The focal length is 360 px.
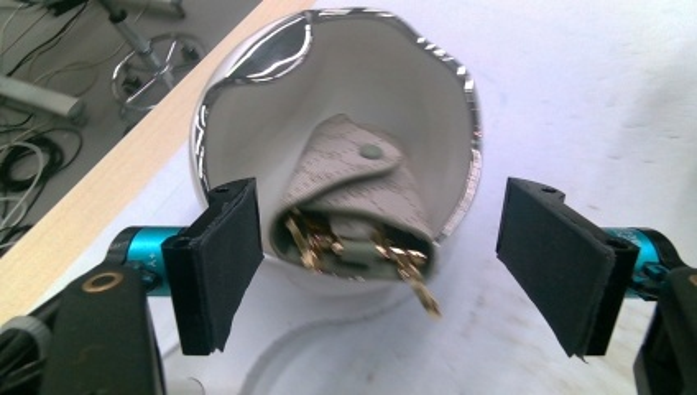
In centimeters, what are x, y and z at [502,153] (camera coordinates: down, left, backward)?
(-3.0, -10.4, -24.2)

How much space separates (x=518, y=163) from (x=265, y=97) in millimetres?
170

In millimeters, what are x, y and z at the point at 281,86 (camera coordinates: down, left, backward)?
(-53, 32, -170)

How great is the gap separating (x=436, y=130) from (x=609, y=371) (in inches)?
5.84

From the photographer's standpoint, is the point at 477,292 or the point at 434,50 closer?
the point at 434,50

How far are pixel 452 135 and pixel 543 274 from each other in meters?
0.096

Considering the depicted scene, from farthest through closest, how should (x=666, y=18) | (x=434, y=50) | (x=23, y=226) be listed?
(x=23, y=226), (x=666, y=18), (x=434, y=50)

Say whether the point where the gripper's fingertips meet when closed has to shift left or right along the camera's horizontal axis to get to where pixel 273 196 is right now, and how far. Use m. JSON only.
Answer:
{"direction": "left", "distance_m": 0.048}

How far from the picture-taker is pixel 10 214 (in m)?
1.023

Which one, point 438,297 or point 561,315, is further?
point 438,297

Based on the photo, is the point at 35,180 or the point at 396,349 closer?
the point at 396,349

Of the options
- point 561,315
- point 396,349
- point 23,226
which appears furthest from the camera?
point 23,226

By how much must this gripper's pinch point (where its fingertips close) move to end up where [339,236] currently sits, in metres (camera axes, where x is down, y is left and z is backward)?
(0.008, 0.013, -0.026)

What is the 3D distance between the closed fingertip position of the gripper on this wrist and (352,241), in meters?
0.029

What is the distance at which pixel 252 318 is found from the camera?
0.203m

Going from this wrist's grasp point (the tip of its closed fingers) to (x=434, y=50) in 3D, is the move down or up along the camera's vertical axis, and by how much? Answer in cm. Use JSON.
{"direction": "up", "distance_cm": 7.8}

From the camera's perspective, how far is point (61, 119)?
120.7cm

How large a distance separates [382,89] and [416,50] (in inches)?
1.07

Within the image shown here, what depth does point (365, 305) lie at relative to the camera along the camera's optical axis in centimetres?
20.2

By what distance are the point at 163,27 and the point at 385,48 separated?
4.928ft

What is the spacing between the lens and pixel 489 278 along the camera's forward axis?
0.205 meters

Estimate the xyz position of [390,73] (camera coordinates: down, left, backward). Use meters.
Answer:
(-0.064, -0.022, -0.185)

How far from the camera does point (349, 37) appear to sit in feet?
0.567

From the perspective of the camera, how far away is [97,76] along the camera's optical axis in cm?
129.1

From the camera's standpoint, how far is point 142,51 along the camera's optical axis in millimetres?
1027

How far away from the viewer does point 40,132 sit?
1.180 m

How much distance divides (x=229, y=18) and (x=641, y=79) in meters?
1.388
